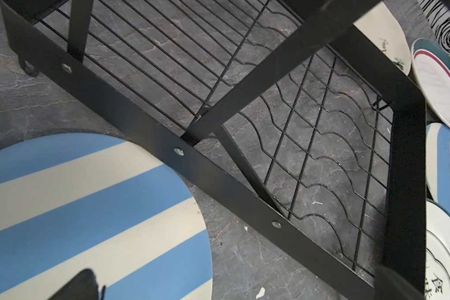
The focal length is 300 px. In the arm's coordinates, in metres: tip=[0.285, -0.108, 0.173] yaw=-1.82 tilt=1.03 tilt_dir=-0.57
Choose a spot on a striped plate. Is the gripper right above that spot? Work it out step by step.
Striped plate: pixel (66, 203)
Spot straight below the gripper: (131, 282)
Gap right in the image ≈ -0.056 m
Gap up in the image ≈ 0.050 m
Image right, in the arm's axes = (cos(yaw), sin(yaw)) = (cos(-1.82), sin(-1.82)) = (-0.247, -0.969)
Image up, in the arm's axes = (-sin(yaw), cos(yaw)) = (0.969, -0.247)
Move = gap right × image right + gap up × image up = -0.056 × (-0.247, -0.969) + 0.050 × (0.969, -0.247) = (0.062, 0.042) m
New position = tip + move = (0.285, -0.108) + (0.062, 0.042) = (0.347, -0.066) m
Distance to move = √(0.062² + 0.042²) = 0.075 m
Lined up (within 0.02 m)? 0.075 ≥ 0.02, so no
